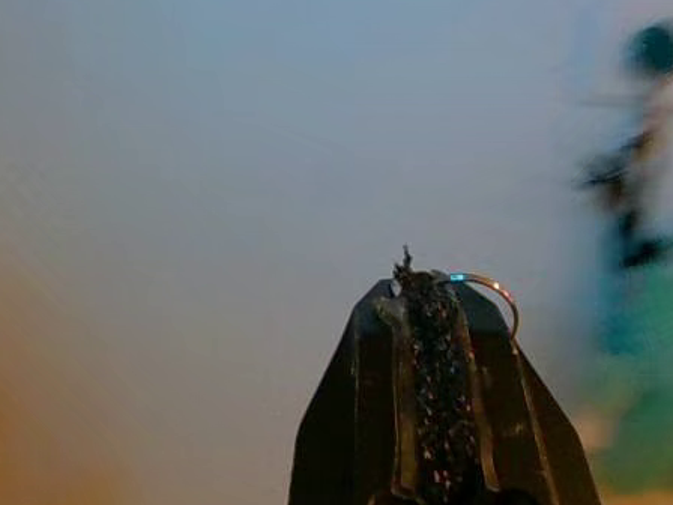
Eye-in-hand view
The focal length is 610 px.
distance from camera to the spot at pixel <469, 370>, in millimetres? 80 mm.
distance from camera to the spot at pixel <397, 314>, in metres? 0.089 m.
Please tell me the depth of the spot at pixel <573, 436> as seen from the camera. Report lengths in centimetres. 7.8 cm.
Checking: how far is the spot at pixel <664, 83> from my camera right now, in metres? 0.211 m.
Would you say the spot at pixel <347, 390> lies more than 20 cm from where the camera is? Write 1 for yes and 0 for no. 0
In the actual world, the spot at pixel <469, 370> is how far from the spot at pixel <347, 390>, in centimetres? 1.6 cm.
